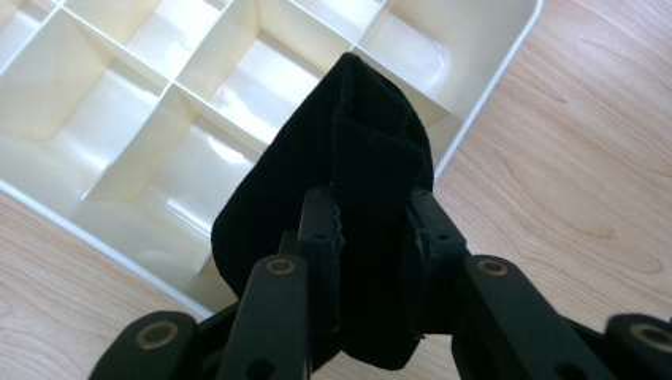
Operator: The surface at [647, 279] is how far from the camera, in centimeters? Leave out the unit.
Robot: 22.9
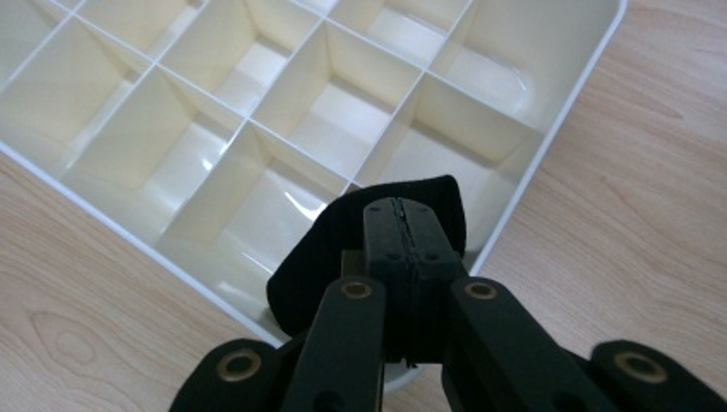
Operator: The white divided box located at [559, 121] is how far from the camera, in centimeters? Leave out the unit.
Robot: 13.4
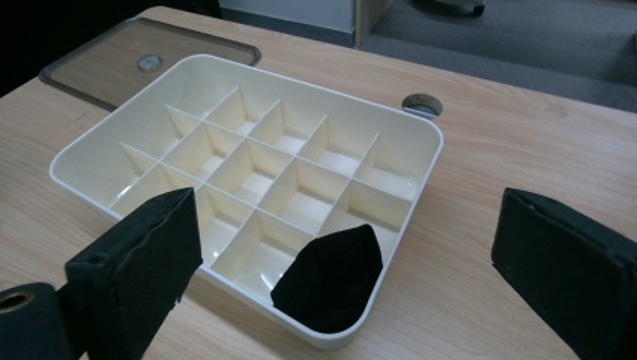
Operator: The cream divider tray located at [421, 141] is how far from the camera, in centimeters? Leave out the unit.
Robot: 29.5
